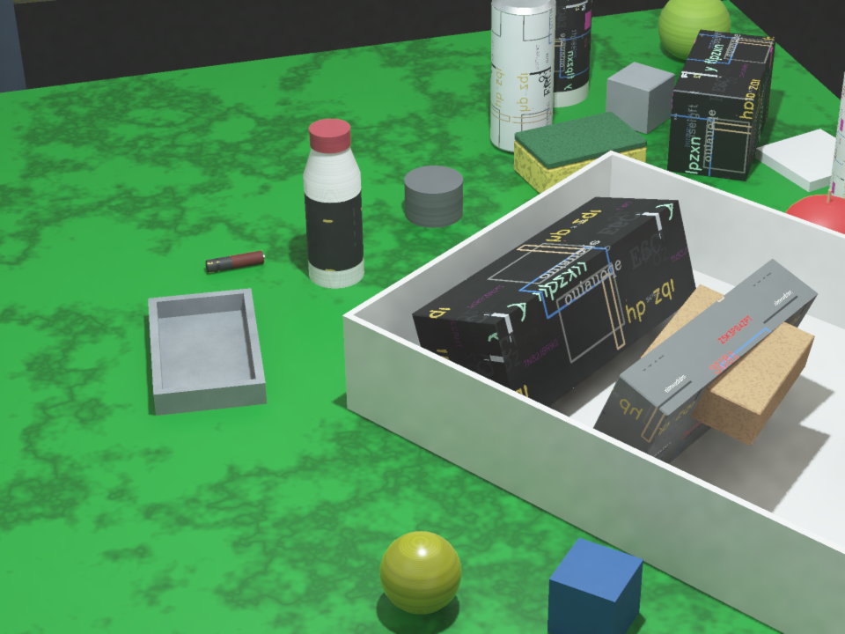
Q: distance between the block located at [641, 96] and the can located at [521, 68]? 0.12 m
Need the closer of the can located at [521, 68] and the box located at [697, 361] to the camera. the box
What margin of depth does the block located at [641, 96] have over the point at [775, 576]? 0.52 m
How far is the point at [606, 373] from me, looking through this camera? 1.18 m
How much distance separates the camera from the point at [15, 630]? 0.98 m
Camera-to-point at [844, 67] range? 3.74 m
